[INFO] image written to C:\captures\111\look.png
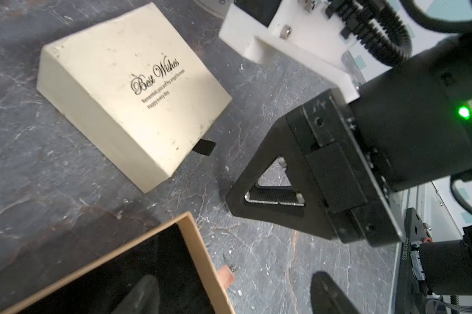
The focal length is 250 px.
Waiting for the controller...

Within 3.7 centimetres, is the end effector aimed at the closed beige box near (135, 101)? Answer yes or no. No.
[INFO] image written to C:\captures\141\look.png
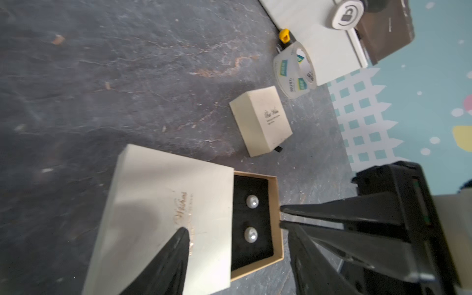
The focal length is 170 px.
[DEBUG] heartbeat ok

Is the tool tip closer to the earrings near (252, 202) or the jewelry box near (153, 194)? The jewelry box.
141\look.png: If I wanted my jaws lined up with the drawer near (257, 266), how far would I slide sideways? Right by 1.9 centimetres.
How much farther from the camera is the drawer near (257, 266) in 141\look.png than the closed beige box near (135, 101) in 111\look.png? 3.3 centimetres.
